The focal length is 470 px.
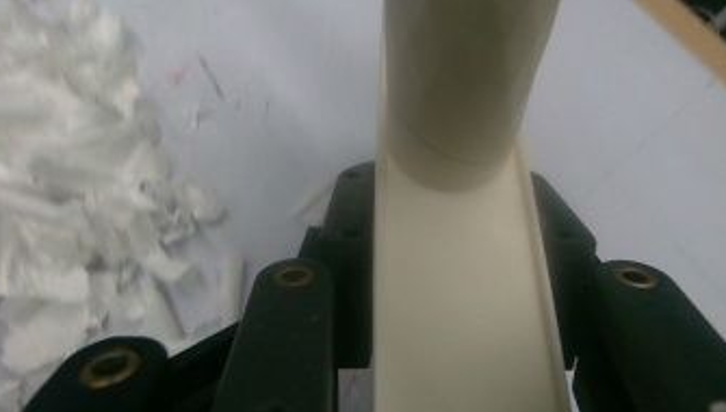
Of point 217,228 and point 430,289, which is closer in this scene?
point 430,289

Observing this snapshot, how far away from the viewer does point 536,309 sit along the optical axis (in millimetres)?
73

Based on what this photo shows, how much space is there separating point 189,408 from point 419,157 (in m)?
0.05

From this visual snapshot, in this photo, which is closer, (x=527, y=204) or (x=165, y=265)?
(x=527, y=204)

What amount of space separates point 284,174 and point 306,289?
11.6cm

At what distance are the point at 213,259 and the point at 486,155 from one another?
107mm

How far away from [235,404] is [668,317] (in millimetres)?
55

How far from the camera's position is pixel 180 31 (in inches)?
7.90

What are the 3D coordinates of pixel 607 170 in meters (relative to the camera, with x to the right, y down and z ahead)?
(0.123, -0.018, 0.227)

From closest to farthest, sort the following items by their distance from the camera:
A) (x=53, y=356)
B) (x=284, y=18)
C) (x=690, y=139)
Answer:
(x=53, y=356), (x=284, y=18), (x=690, y=139)

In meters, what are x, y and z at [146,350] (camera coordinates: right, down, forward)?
(-0.028, 0.019, 0.064)

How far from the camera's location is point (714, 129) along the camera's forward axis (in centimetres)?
26.6

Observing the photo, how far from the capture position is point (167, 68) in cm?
19.1

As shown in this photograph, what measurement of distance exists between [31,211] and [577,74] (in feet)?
0.85

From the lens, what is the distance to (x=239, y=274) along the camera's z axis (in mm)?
161

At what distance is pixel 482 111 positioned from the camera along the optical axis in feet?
0.26

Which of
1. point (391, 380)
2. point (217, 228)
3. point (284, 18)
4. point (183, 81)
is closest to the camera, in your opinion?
point (391, 380)

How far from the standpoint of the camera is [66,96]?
0.570 ft

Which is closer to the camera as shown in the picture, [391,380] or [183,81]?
[391,380]

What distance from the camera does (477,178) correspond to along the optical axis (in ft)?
0.29

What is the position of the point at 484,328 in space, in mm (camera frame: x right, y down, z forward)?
(19, 19, 71)

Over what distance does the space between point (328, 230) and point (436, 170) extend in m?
0.02

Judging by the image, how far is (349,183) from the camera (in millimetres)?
100
